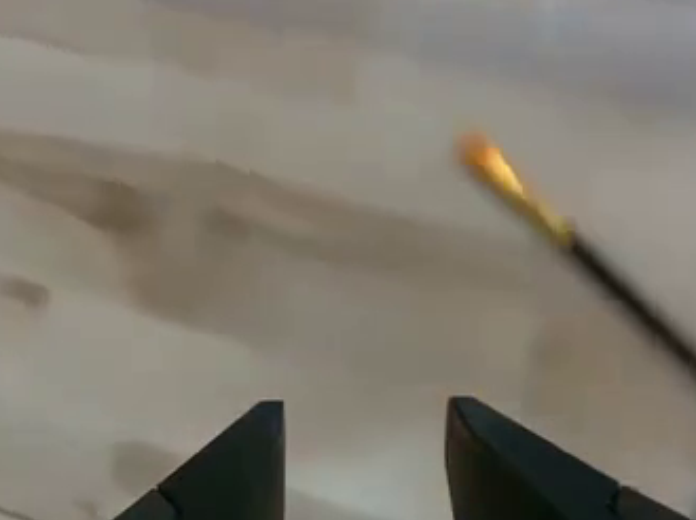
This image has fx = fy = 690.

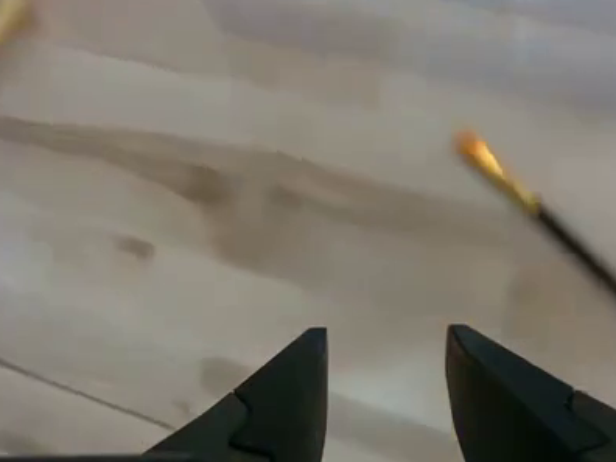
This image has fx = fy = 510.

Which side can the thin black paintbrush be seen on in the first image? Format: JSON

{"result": "right"}

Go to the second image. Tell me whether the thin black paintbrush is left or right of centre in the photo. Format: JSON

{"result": "right"}

